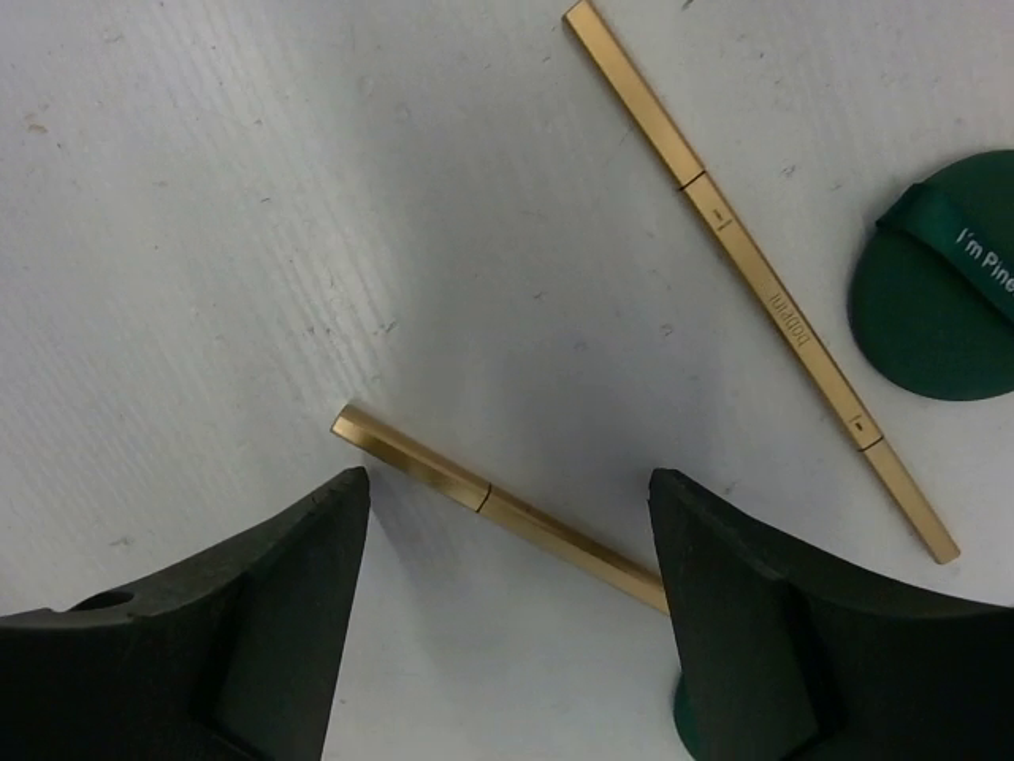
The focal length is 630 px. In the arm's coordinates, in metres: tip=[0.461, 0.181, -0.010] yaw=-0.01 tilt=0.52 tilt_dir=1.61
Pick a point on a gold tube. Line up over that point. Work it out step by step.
Gold tube: at (748, 262)
Going straight down, the gripper lands at: (507, 476)
Gap right in the image ≈ 0.051 m
Gap up in the image ≈ 0.053 m
Image right, in the arm's axes = (cos(yaw), sin(yaw)) = (cos(-0.01), sin(-0.01)) = (1.000, -0.010)
Image up, in the arm's axes = (-sin(yaw), cos(yaw)) = (0.010, 1.000)
Move = gap right × image right + gap up × image up = 0.051 × (1.000, -0.010) + 0.053 × (0.010, 1.000) = (0.052, 0.052) m
Target = tip + move = (0.461, 0.181) + (0.052, 0.052) = (0.513, 0.233) m
Distance to move = √(0.052² + 0.052²) = 0.074 m
Lined up before moving (within 0.02 m)? 0.074 ≥ 0.02, so no
